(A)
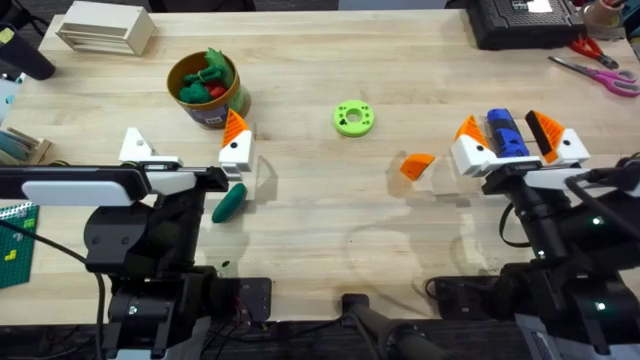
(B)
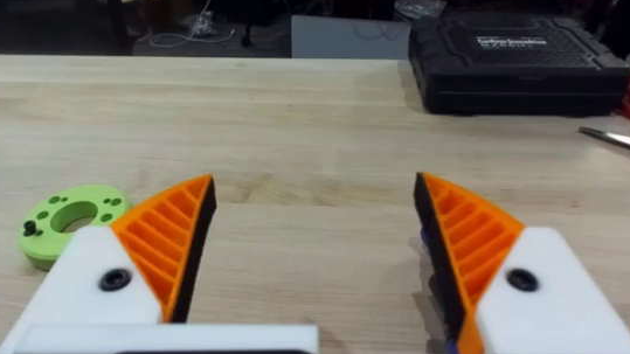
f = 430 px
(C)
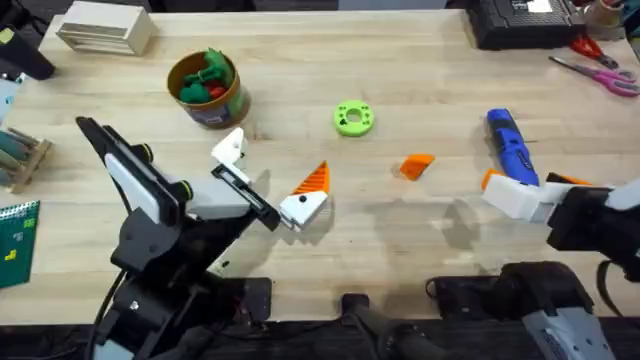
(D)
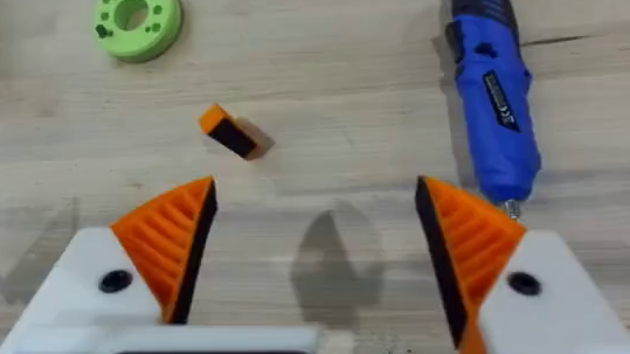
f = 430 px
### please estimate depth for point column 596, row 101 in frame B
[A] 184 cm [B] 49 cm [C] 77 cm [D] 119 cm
B

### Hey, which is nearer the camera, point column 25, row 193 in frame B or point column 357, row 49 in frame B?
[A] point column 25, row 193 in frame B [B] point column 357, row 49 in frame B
A

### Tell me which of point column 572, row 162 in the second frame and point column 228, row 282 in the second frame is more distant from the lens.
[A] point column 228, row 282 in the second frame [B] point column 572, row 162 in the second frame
B

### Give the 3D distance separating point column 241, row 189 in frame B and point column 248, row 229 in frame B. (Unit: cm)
5 cm.

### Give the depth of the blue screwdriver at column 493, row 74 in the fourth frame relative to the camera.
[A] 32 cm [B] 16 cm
A

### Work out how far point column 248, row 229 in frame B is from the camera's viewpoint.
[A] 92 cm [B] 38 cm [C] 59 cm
B

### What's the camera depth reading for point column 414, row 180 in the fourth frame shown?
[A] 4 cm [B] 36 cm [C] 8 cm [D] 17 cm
B

